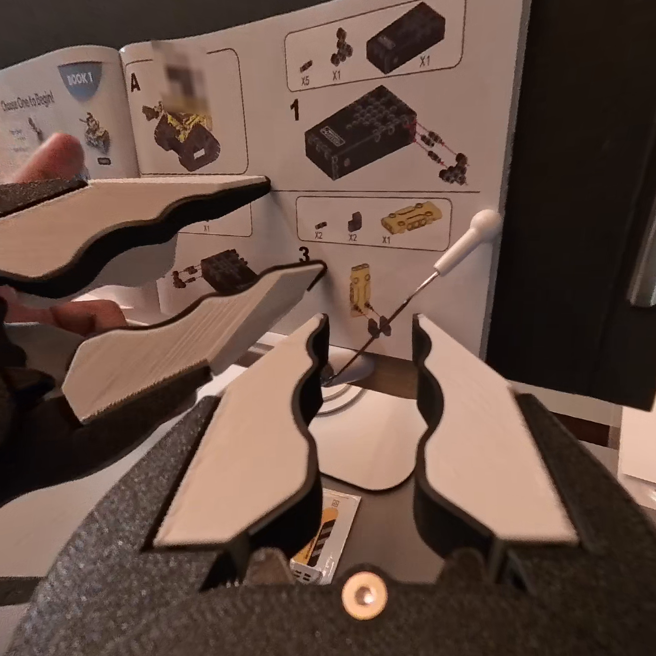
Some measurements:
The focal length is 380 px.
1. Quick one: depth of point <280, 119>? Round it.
about 0.16 meters
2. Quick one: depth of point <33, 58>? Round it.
about 0.23 meters
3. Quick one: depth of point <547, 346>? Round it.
about 0.13 meters
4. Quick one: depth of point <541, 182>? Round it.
about 0.12 meters
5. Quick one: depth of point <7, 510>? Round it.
about 0.34 meters
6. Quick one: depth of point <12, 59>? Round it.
about 0.25 meters
